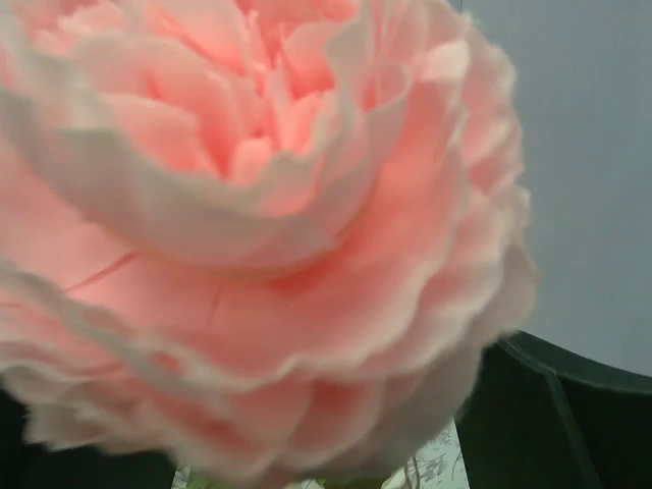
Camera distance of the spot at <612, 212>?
The depth is 32.2 cm.
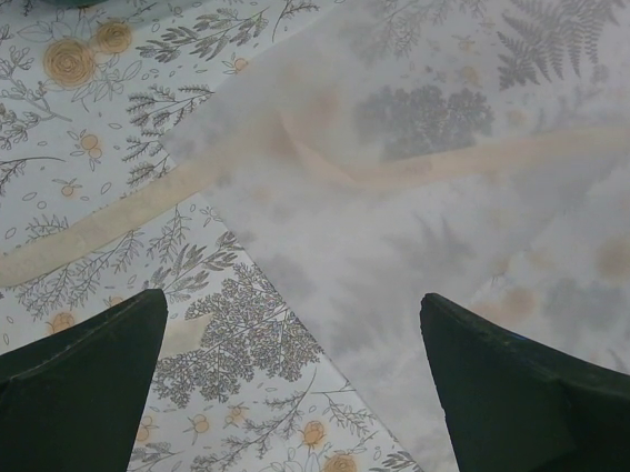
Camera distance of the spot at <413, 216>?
The depth is 38.4 cm.
